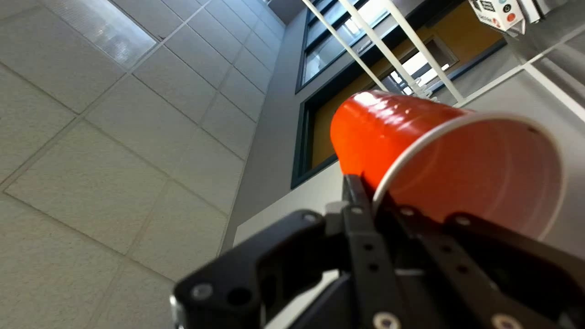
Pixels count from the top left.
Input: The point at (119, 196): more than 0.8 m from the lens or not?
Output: Yep.
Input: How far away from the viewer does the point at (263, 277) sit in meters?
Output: 0.10 m.
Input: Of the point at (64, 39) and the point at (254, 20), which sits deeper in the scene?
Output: The point at (254, 20).
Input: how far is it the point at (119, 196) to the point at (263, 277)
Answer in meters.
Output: 2.09 m.
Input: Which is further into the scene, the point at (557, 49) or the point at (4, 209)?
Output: The point at (4, 209).
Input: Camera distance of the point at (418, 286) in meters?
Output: 0.09 m.
